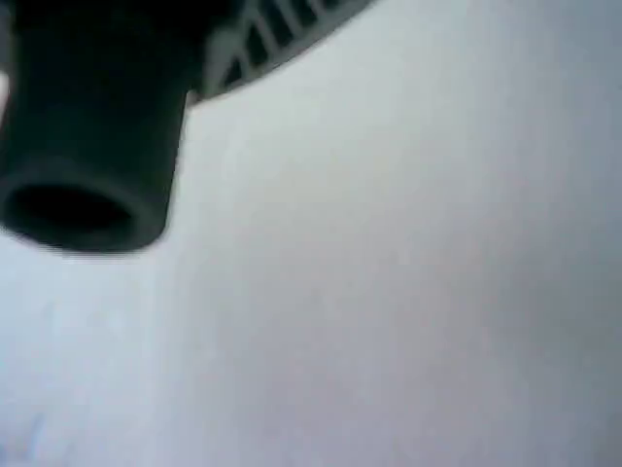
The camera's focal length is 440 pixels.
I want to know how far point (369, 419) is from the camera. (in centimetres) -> 21.5
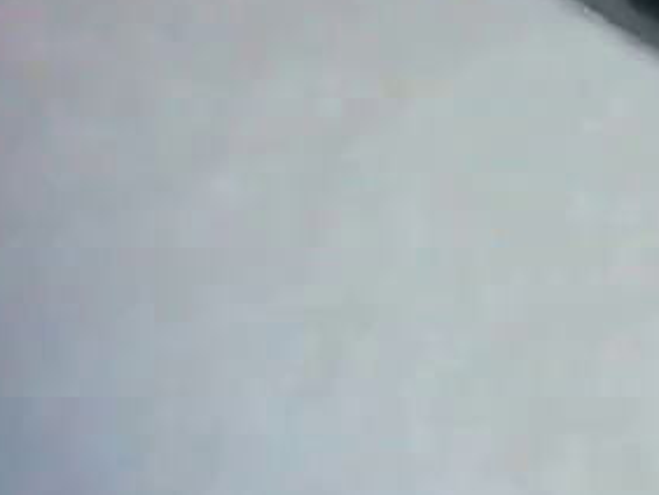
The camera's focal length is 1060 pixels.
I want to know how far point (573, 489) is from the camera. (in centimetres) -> 17.5
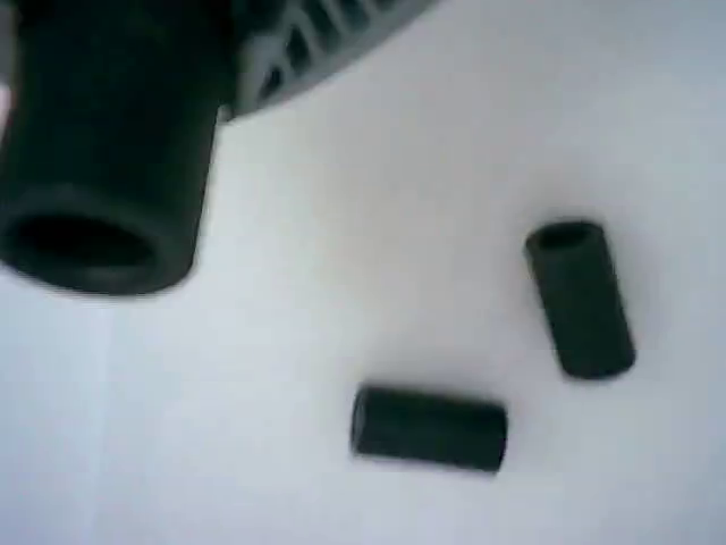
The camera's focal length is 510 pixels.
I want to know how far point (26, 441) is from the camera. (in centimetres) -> 22.6
